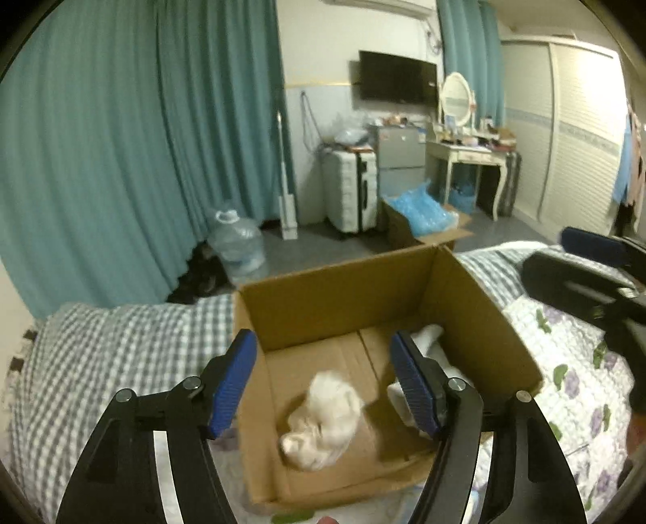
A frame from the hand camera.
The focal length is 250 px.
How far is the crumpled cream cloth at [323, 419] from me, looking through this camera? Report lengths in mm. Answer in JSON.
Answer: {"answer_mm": 177}
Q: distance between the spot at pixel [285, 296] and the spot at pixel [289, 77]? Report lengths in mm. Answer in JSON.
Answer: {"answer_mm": 1896}
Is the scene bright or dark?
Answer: Bright
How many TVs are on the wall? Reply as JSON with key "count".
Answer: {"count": 1}
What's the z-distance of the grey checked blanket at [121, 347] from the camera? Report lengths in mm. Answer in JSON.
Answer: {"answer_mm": 278}
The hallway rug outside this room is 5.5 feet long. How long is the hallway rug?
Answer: 5.5 feet
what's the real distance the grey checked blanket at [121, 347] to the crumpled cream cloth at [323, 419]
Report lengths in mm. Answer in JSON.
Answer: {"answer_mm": 326}
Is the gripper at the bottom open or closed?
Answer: Open
